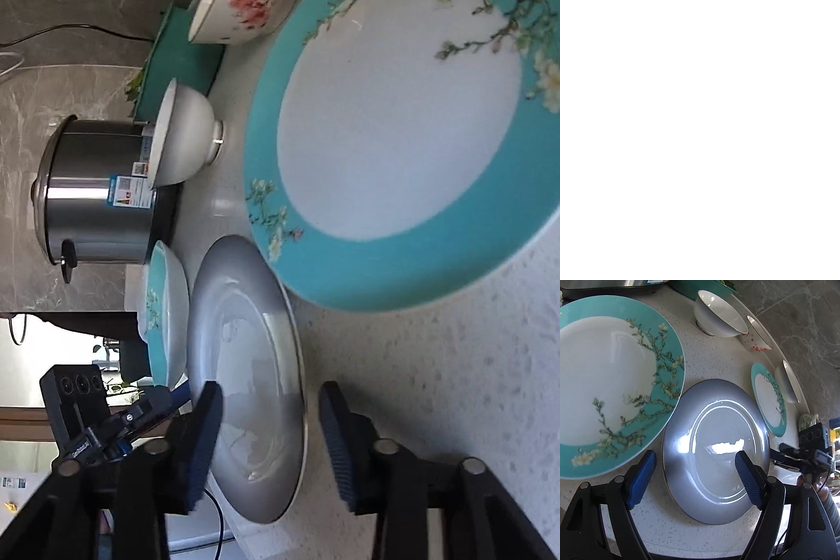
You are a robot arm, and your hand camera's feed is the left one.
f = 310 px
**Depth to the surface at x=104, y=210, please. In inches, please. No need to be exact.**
15 in

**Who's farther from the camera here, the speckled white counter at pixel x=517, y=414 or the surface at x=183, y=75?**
the surface at x=183, y=75

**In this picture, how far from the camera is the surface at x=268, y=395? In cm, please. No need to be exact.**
18 cm

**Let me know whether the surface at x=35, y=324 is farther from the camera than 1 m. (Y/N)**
Y

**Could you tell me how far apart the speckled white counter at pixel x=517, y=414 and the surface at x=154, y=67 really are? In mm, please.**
457 mm

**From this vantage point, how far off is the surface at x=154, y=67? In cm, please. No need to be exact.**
30 cm

